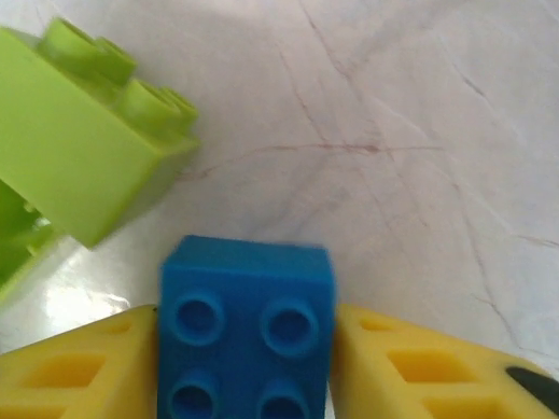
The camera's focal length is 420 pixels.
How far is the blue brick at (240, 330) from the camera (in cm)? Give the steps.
Real size ≈ 3.1 cm
Opposite edges: (159, 329), (331, 333)
Size in pixels = sqrt((331 - 159)^2 + (333 - 329)^2) = 172 px
Distance = focal length * real size / size in pixels = 420 * 3.1 / 172 = 7.6 cm
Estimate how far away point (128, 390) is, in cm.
6.5
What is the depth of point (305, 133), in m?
0.090
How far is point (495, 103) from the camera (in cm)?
8.5
